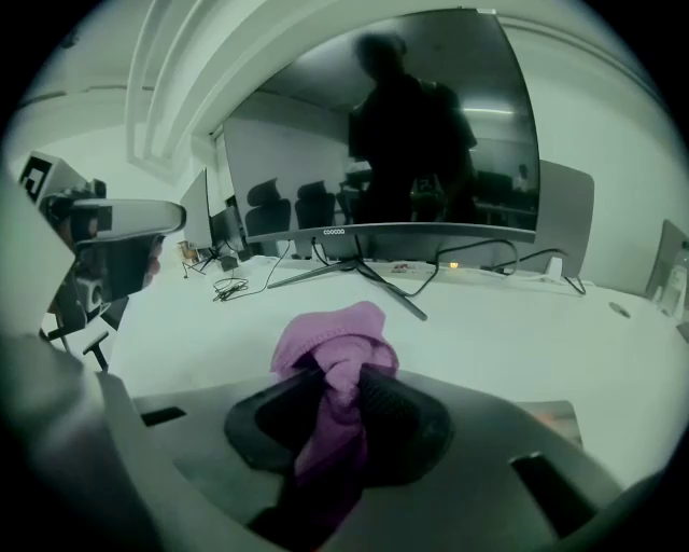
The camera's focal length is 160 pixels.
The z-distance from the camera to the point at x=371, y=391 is 8.5 cm.
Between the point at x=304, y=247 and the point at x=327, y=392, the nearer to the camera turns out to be the point at x=327, y=392.
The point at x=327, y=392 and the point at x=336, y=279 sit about 26.9 cm from each other.
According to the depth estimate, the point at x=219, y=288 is 39.4 cm from the camera.
